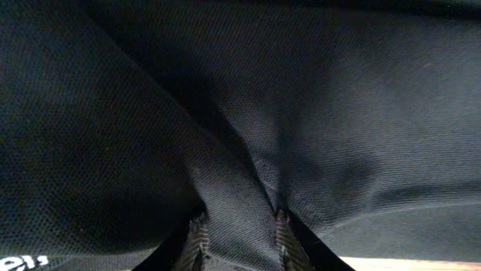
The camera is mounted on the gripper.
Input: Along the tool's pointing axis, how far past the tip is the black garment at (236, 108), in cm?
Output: 1.4
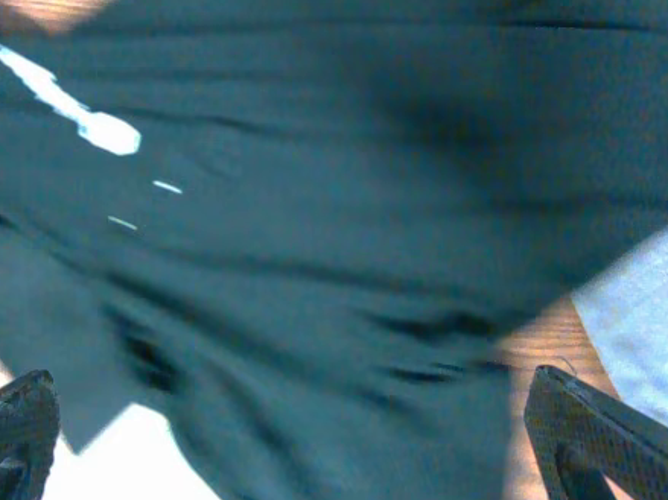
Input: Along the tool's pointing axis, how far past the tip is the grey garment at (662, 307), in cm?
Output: 20.0
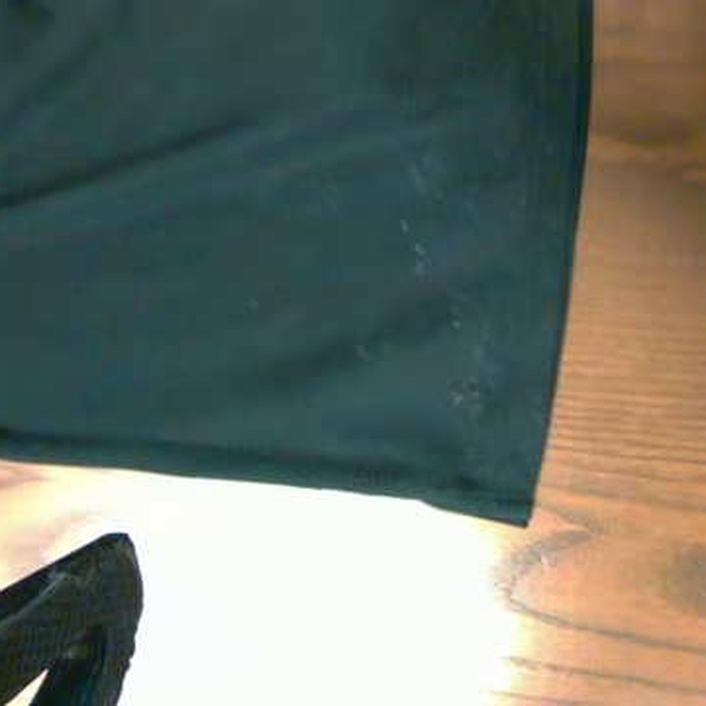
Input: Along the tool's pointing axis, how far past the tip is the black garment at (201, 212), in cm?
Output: 23.7
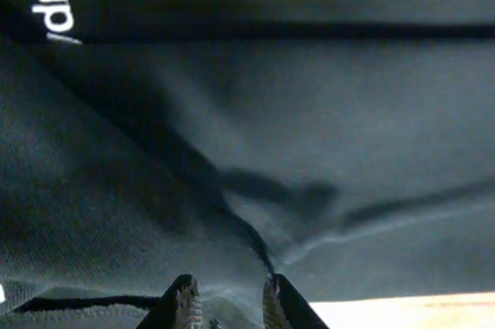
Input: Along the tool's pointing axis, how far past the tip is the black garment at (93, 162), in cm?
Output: 3.2
